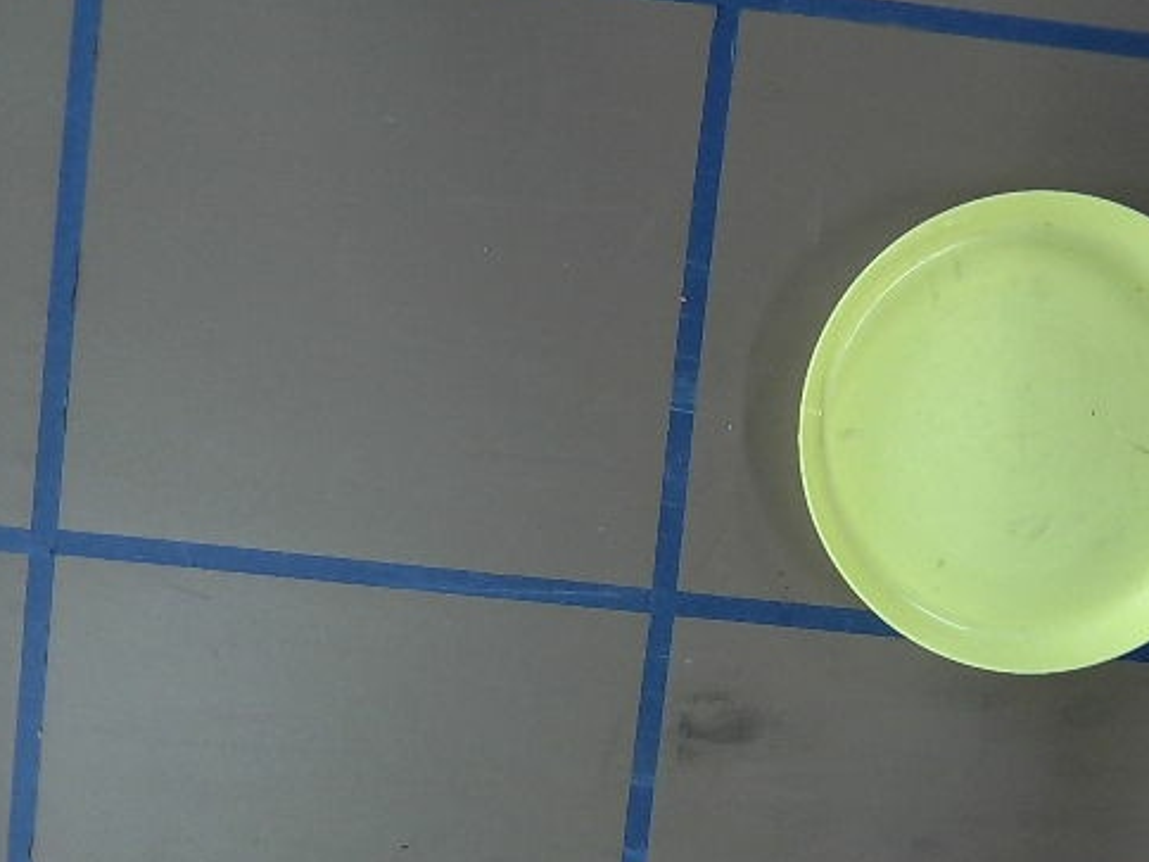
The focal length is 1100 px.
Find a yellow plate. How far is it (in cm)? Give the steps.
Position in the image: (1038, 421)
Edge pixels: (1036, 191), (1036, 670)
Size in pixels = 670 − 191 = 479 px
True size ≈ 18.4 cm
Distance from the camera = focal length × true size / size in pixels = 1100 × 18.4 / 479 = 42.3 cm
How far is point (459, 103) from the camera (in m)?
0.42
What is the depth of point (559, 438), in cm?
43.1
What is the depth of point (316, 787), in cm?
43.7
